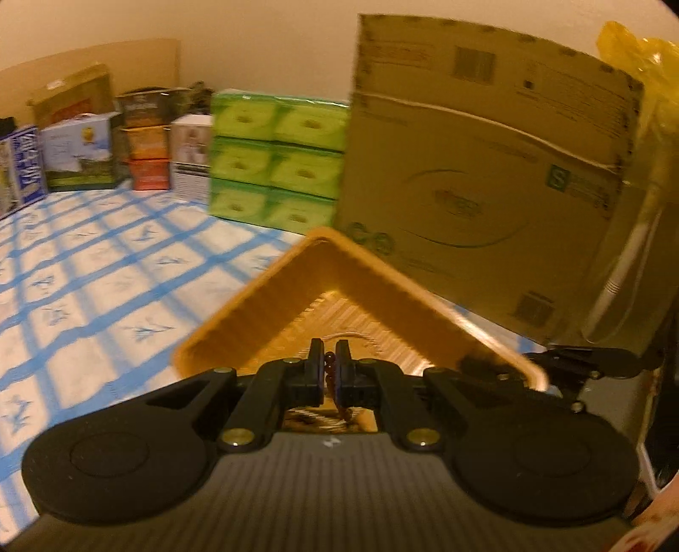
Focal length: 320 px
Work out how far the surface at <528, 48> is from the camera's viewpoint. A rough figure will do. That's 25 centimeters.
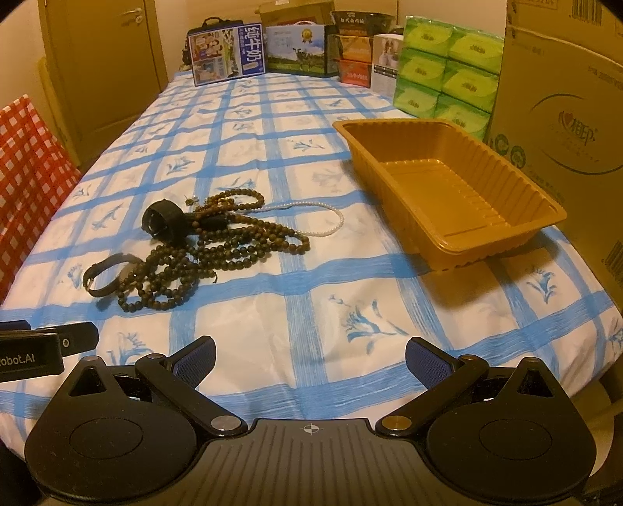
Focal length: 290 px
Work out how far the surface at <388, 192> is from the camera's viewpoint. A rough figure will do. That's 30 centimeters.
